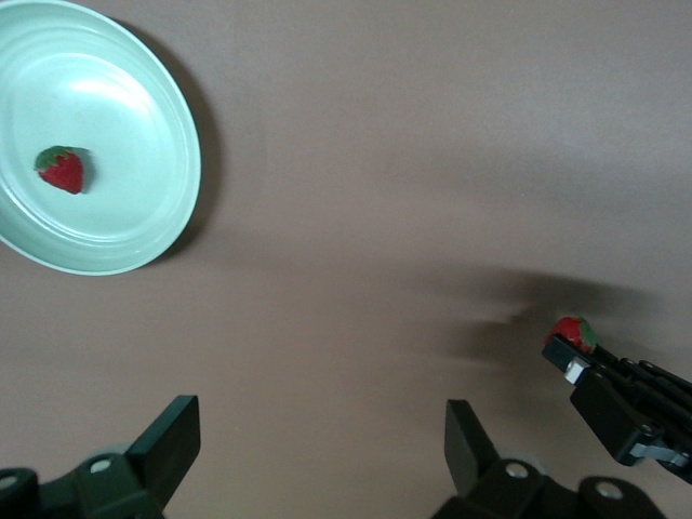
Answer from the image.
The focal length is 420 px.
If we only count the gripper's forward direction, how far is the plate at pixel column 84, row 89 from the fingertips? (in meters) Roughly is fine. 0.17 meters
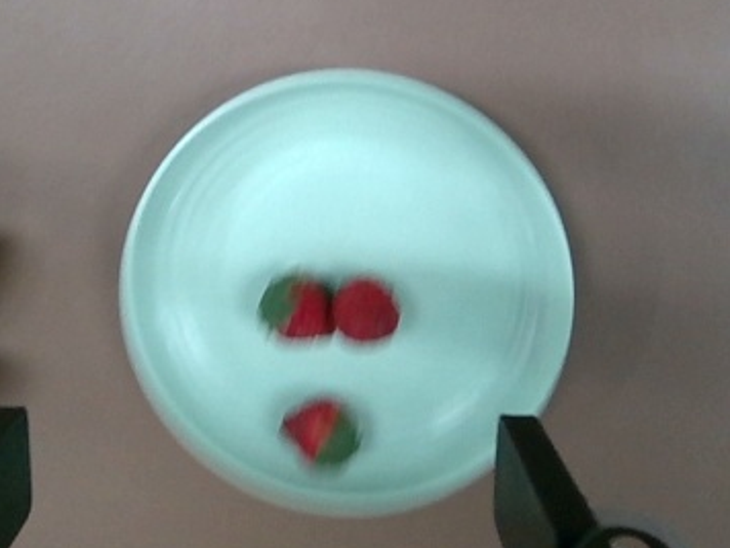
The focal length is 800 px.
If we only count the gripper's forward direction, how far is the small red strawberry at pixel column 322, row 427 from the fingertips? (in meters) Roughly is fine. 0.19 meters
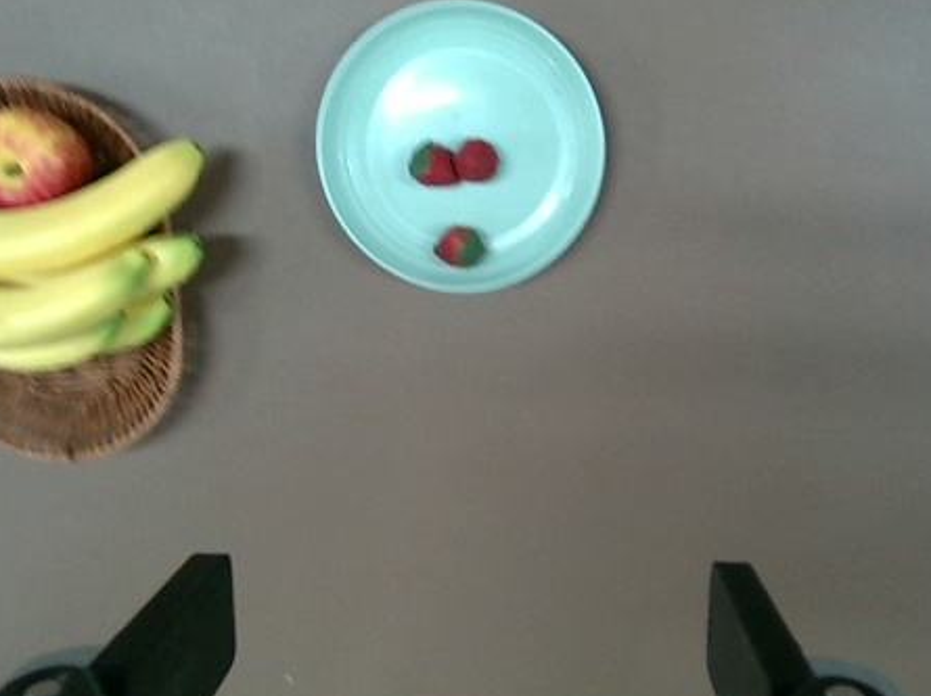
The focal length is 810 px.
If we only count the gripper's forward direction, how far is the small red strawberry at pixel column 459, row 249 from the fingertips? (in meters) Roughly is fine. 0.42 meters
